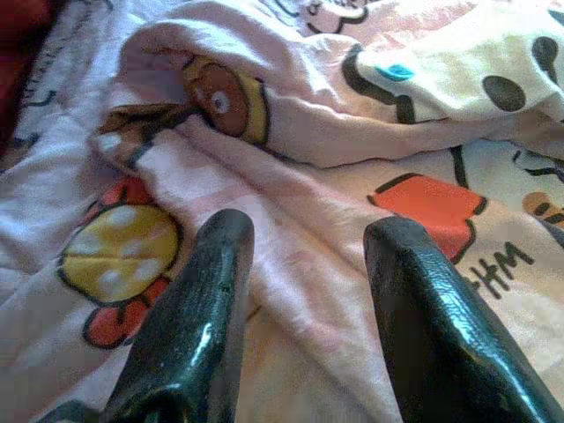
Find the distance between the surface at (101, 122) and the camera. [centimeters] 23.9 centimeters
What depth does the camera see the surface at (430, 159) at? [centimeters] 23.6 centimeters
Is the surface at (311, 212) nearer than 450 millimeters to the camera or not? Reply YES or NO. YES
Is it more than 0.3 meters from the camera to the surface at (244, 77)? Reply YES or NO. NO
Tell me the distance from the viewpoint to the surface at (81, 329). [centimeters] 19.7 centimeters
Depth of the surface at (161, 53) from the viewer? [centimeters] 24.1 centimeters
